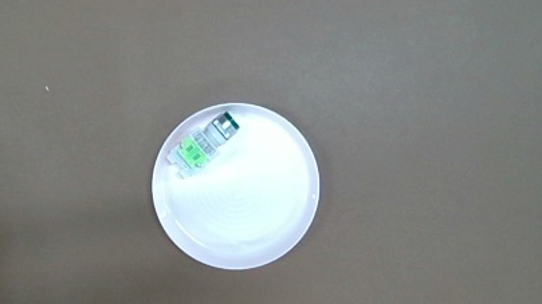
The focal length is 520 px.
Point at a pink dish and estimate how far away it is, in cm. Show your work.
Pixel: (251, 221)
Endpoints: (152, 186), (319, 186)
Size in the image = 319 − 152 = 167 px
Physical size ≈ 18.5 cm
Depth = focal length × physical size ÷ size in the image = 520 × 18.5 ÷ 167 = 57.6 cm
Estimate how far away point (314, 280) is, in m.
0.598
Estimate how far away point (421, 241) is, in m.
0.586
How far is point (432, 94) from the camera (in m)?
0.564
